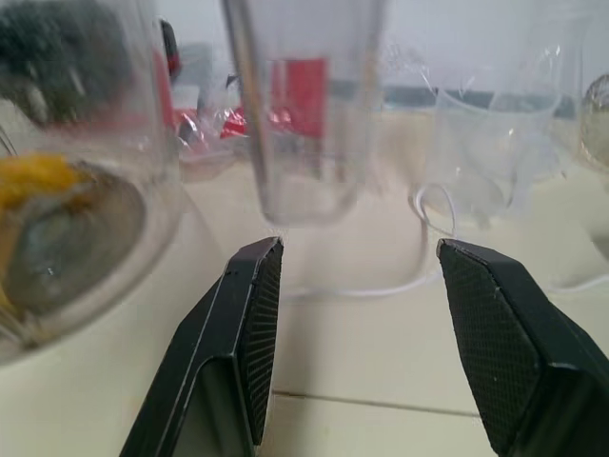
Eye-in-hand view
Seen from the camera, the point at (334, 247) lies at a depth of 30.5 centimetres.
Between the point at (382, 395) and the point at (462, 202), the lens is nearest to the point at (382, 395).
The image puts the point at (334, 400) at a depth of 21.6 centimetres.
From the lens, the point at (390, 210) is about 33.6 centimetres away.
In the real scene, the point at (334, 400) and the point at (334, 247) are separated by 12.3 centimetres, point to point.
